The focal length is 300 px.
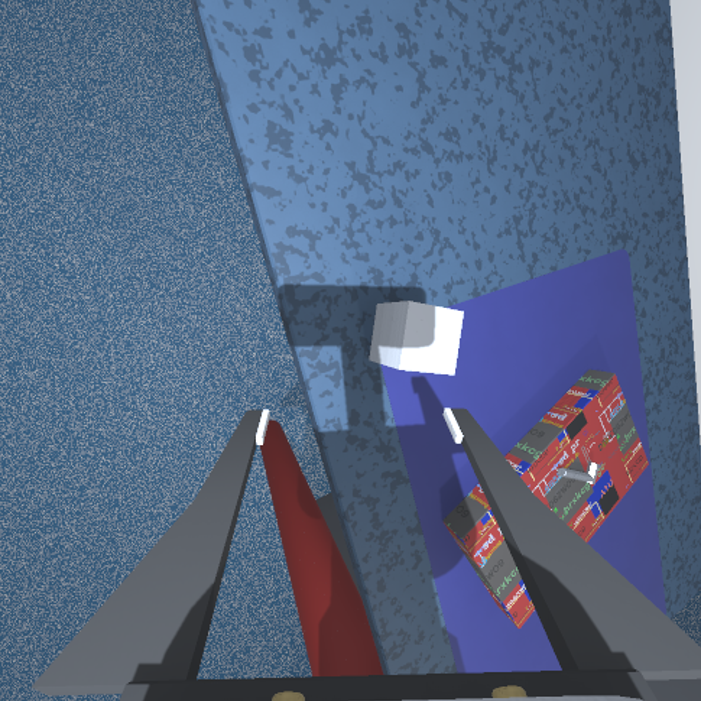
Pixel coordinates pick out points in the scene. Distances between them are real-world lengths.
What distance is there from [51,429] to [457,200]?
1.196 metres

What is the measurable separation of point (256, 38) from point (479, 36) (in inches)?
7.93

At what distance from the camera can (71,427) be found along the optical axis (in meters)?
0.872

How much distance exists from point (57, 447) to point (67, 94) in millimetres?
1013

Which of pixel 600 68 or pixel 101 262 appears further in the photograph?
pixel 101 262

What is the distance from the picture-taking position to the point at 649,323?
396mm

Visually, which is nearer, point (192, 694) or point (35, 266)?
point (192, 694)

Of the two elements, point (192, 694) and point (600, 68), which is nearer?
point (192, 694)

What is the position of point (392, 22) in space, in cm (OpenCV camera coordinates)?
(3.3, -26.2, 22.5)

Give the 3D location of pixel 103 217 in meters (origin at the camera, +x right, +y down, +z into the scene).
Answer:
(-0.735, -0.400, 0.838)

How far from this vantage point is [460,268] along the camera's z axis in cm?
27.6

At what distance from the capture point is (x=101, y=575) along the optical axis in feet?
3.118

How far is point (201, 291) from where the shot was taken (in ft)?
3.152

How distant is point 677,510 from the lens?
46.6cm

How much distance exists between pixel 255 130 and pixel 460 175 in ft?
0.584

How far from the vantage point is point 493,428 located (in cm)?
31.1

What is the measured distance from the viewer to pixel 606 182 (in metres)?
0.339

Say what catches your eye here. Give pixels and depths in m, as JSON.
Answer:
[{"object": "block", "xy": [416, 337], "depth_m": 0.209}, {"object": "box", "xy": [538, 458], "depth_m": 0.302}, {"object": "hex key", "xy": [580, 474], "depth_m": 0.316}]
